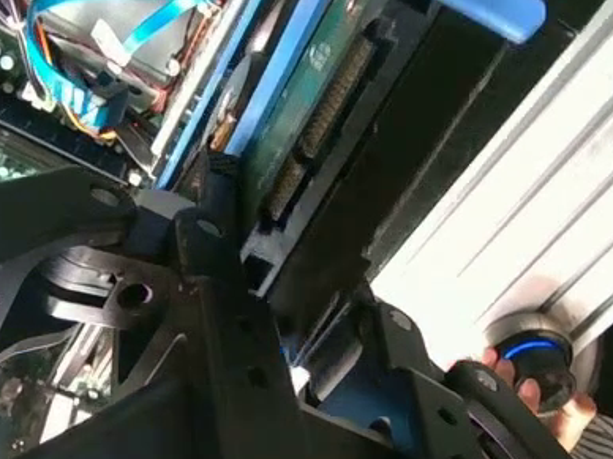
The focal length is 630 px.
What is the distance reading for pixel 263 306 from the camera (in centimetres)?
9.7

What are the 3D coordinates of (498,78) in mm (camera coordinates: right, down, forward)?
(65, -52, 227)

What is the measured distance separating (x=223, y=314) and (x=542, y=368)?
17.52 inches

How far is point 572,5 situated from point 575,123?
0.767 feet

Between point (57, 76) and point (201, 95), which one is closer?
point (57, 76)

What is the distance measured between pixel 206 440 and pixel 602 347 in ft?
2.793

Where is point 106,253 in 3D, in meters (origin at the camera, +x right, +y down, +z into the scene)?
(-0.034, 0.004, 0.105)

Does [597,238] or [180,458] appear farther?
[597,238]

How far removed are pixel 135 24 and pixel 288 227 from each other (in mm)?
262

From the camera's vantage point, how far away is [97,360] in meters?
0.455

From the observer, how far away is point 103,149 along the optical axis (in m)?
0.372

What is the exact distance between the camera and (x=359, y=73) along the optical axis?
117 millimetres

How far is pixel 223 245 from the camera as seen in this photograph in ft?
0.381

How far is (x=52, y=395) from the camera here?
0.471 metres

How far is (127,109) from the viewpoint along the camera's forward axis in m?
0.325

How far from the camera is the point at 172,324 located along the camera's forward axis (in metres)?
0.097

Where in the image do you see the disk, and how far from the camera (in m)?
(316, 81), 0.132 m

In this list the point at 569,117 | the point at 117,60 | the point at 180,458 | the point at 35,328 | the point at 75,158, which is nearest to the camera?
the point at 180,458
